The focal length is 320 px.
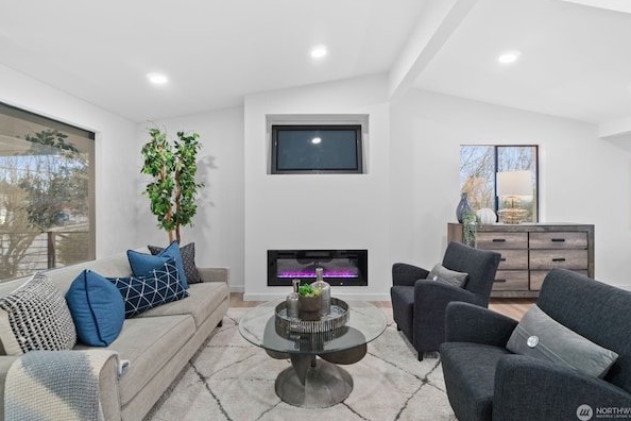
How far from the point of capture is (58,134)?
324 cm

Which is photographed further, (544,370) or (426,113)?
(426,113)

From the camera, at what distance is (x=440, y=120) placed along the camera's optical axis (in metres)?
4.39

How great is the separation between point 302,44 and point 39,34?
77.9 inches

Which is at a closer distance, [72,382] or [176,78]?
[72,382]

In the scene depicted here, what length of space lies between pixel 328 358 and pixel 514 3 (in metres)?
2.91

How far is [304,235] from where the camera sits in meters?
4.03

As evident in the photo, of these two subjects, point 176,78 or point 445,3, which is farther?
point 176,78

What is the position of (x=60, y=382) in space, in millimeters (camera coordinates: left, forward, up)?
(1042, 1312, -699)

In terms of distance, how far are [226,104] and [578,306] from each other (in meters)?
4.16

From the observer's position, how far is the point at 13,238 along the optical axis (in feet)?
8.93

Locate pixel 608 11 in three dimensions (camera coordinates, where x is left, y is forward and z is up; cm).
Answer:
(-213, 228, 145)

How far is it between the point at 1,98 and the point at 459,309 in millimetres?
3632

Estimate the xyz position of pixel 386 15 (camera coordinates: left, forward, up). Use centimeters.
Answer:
(-60, 269, 167)

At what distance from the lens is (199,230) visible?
446cm

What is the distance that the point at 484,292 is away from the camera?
245 centimetres

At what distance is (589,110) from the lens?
395cm

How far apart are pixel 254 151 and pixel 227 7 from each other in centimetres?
189

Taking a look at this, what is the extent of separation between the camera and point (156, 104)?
3.86 m

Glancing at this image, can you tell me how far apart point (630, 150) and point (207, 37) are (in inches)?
215

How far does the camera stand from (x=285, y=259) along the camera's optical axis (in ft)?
13.5

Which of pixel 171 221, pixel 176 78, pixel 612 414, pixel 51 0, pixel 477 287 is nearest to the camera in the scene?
pixel 612 414

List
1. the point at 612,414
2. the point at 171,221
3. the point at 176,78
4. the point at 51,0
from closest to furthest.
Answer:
1. the point at 612,414
2. the point at 51,0
3. the point at 176,78
4. the point at 171,221
